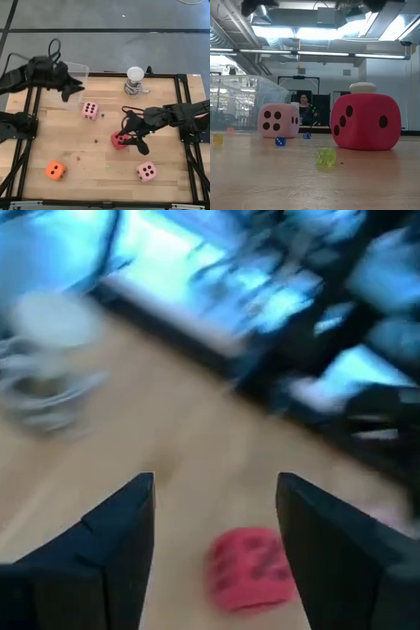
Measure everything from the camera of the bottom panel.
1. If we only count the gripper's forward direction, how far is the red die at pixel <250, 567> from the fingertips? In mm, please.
About 242mm along the axis.
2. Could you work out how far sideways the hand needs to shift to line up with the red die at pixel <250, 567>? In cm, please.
Close to 7.0cm right.
